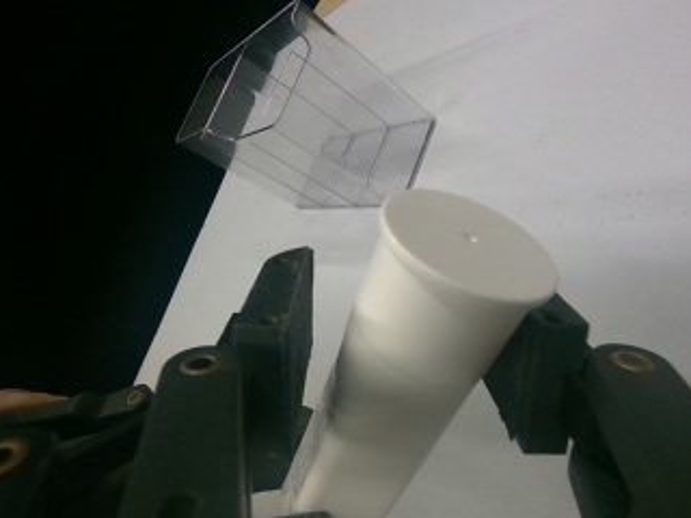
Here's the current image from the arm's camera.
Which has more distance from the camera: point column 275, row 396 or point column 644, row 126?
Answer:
point column 644, row 126
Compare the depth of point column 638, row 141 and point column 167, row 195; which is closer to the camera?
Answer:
point column 638, row 141
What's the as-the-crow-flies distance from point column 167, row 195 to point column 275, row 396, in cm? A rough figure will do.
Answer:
55
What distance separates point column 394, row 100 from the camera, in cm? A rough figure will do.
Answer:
26
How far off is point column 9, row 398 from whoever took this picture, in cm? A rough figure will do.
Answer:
16
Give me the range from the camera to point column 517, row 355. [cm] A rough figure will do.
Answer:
8
